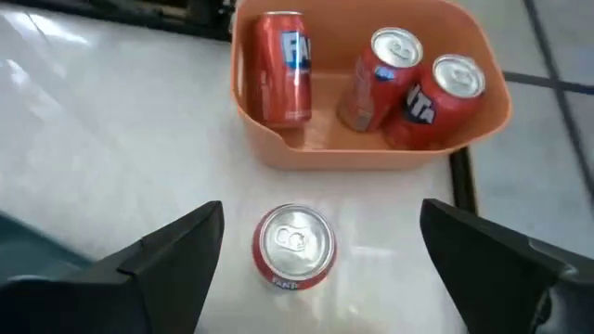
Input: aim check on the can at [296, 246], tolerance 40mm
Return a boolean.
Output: False
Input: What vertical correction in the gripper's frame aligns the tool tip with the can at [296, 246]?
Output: Down by 74mm
